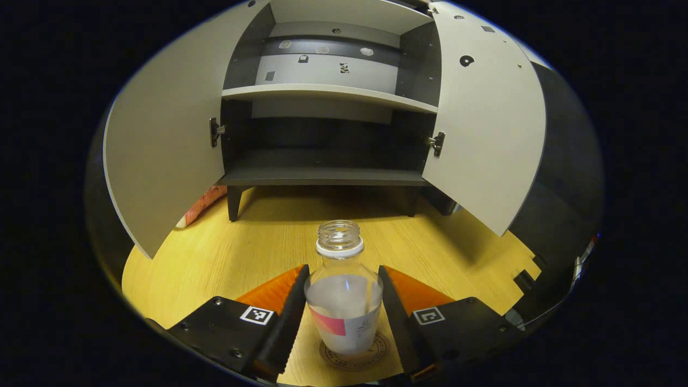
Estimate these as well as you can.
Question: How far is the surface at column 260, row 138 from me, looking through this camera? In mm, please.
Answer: 480 mm from the camera.

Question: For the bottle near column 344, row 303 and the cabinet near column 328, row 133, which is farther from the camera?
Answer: The cabinet.

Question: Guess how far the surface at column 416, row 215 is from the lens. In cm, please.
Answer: About 42 cm.

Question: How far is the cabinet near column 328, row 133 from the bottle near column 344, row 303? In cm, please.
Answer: My estimate is 52 cm.

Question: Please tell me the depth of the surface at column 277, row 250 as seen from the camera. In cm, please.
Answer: The surface at column 277, row 250 sits about 28 cm away.

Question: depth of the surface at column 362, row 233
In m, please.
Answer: Roughly 0.35 m from the viewpoint.

